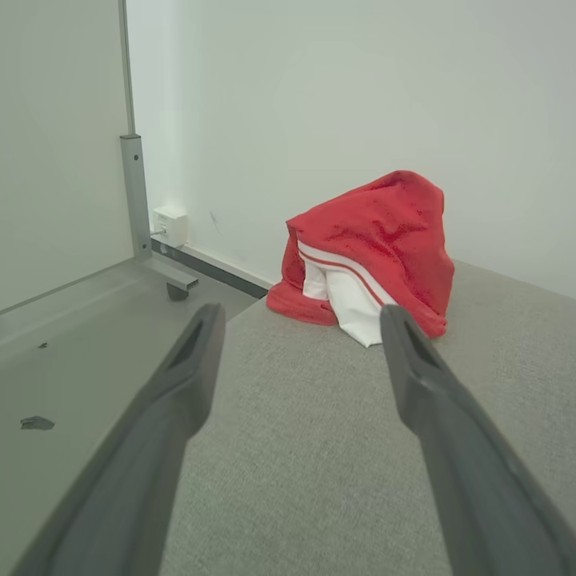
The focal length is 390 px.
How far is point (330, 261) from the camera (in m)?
0.357
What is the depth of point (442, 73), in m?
0.622
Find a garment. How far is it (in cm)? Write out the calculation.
Position in the image: (368, 261)
Edge pixels: (282, 271), (445, 250)
Apparent span = √((445 - 282)² + (271 - 250)²) = 164 px
Physical span ≈ 15.8 cm
Depth = focal length × physical span / apparent span = 390 × 15.8 / 164 = 37.6 cm
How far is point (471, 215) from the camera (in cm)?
67.7
